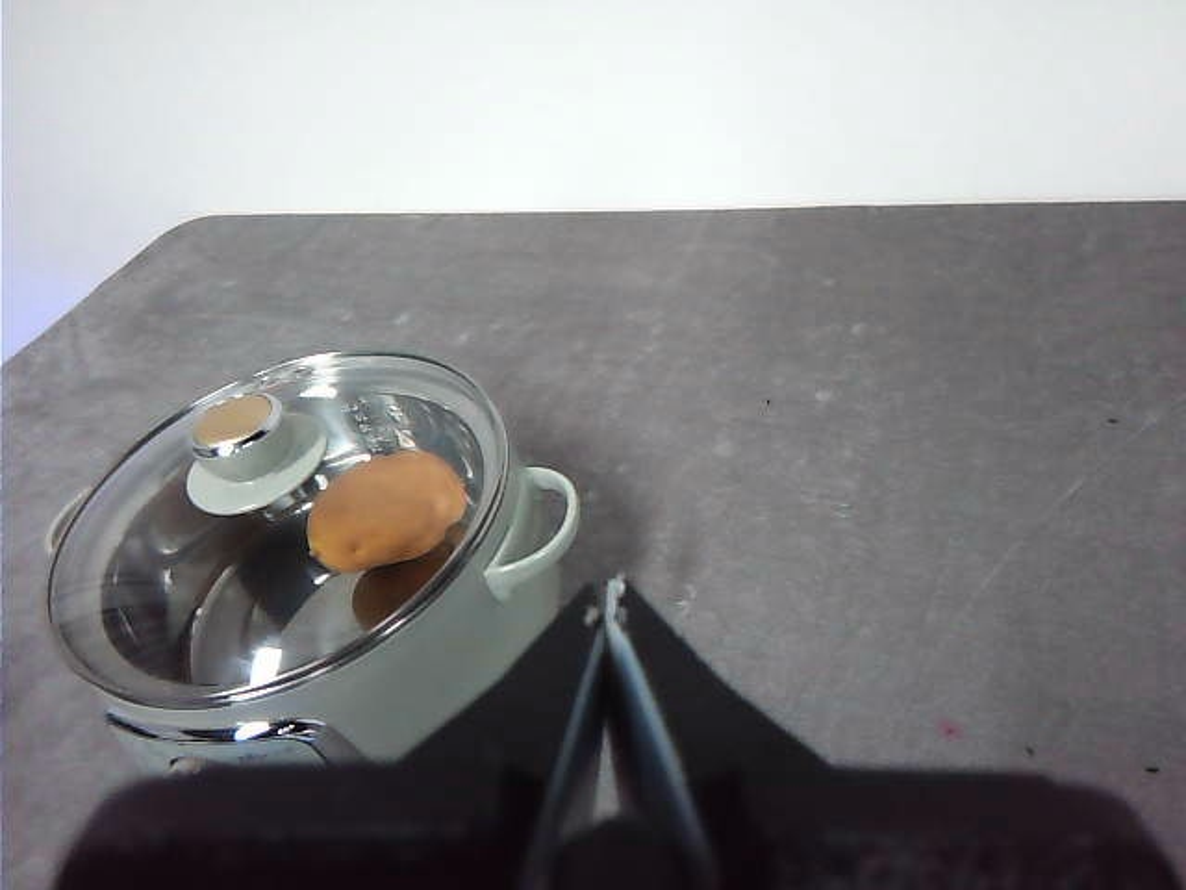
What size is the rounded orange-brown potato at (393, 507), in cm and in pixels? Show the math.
True span ≈ 8.8 cm
Edges: (309, 527), (464, 491)
Span in pixels = √((464 − 309)² + (527 − 491)²) = 159 px
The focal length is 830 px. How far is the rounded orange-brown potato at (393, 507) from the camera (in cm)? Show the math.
Distance from the camera = focal length × true span ÷ span in pixels = 830 × 8.8 ÷ 159 = 45.9 cm
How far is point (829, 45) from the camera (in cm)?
69.9
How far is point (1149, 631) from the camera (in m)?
0.438
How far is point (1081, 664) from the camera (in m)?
0.432
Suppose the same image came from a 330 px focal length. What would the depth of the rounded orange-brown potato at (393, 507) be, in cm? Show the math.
Distance from the camera = focal length × true span ÷ span in pixels = 330 × 8.8 ÷ 159 = 18.3 cm
